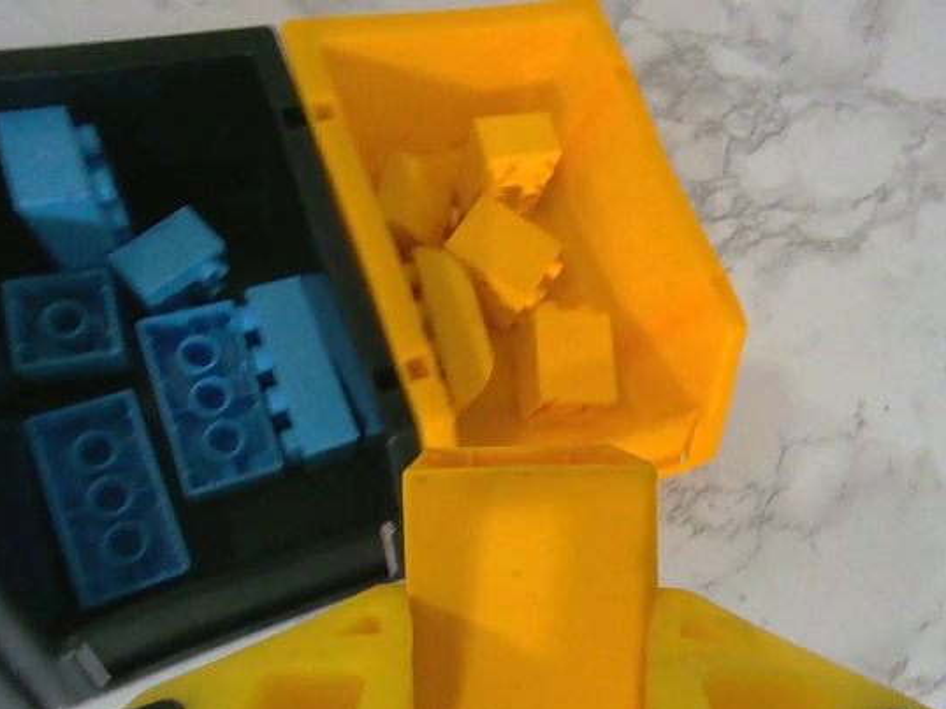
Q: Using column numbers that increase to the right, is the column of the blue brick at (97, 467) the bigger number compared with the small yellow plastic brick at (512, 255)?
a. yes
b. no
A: b
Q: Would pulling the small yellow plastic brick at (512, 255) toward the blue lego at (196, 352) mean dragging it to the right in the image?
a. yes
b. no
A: b
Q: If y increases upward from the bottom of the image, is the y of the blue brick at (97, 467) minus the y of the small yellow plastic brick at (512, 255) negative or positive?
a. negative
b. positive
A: a
